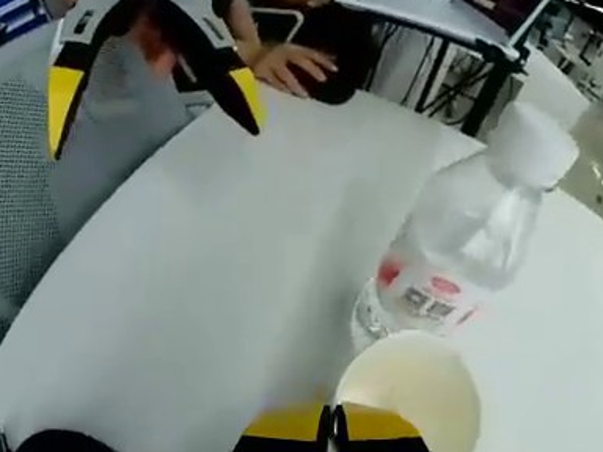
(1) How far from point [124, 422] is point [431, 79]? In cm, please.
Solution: About 158.3 cm.
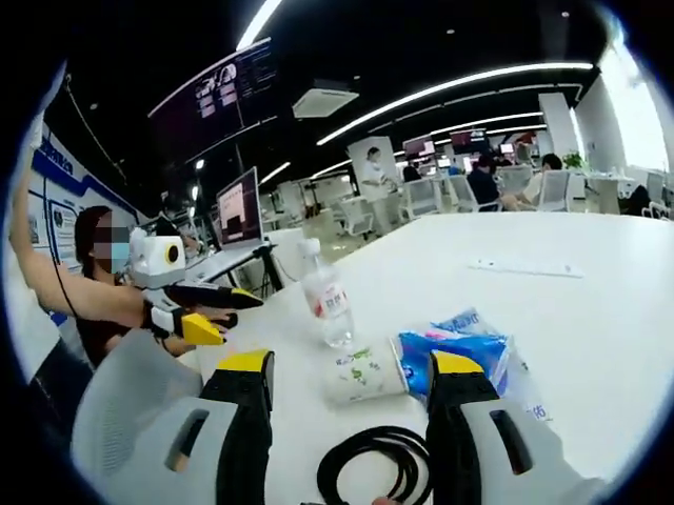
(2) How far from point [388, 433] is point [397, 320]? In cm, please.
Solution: About 22.0 cm.
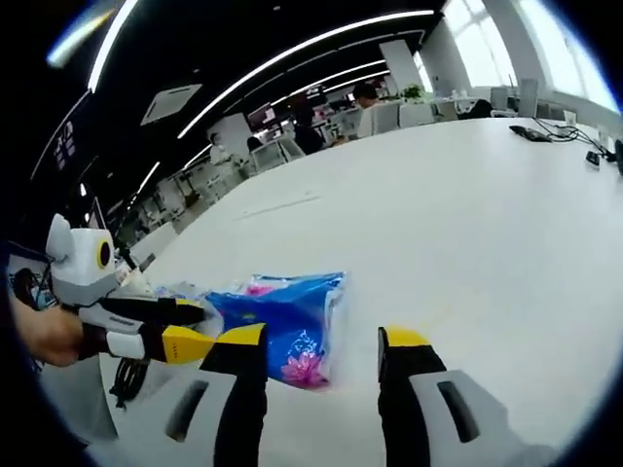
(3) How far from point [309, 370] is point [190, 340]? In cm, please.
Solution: About 9.3 cm.
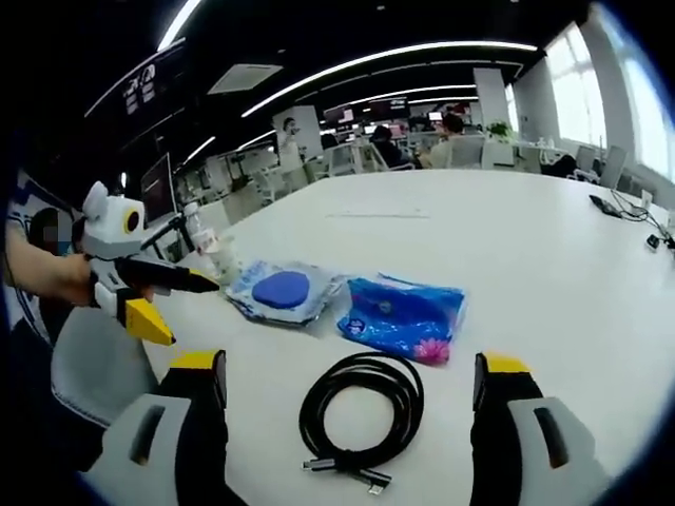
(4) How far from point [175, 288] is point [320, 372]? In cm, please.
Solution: About 20.9 cm.
